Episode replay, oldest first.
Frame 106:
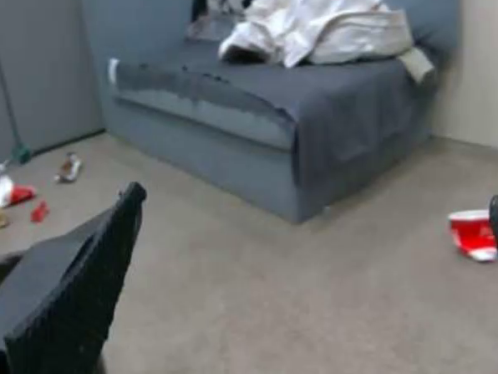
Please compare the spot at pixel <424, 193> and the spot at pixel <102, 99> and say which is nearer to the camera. It looks like the spot at pixel <424, 193> is nearer.
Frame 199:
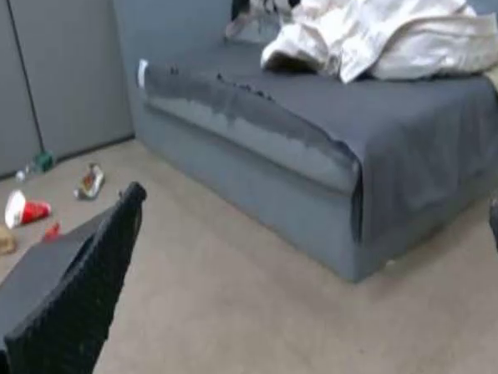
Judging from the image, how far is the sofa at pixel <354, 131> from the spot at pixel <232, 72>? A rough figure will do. Close to 54 cm.
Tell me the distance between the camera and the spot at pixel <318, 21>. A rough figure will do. Depth: 118 cm.
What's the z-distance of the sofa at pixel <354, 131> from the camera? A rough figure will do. Its depth is about 78 cm.
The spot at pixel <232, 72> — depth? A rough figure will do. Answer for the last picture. The depth is 123 cm.
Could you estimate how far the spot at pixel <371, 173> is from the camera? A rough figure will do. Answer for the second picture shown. Looks like 75 cm.
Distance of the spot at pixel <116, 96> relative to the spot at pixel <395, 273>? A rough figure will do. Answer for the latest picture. Straight line: 141 cm.
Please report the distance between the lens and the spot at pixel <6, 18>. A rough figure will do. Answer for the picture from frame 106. Around 183 cm.
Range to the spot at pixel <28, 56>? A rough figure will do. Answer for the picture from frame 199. The depth is 169 cm.
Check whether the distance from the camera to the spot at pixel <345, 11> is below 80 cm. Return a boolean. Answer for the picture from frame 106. False
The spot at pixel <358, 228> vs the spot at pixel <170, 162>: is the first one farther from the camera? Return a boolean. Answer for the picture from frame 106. False
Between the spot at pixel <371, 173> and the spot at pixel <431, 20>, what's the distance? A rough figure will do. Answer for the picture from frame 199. 39 cm
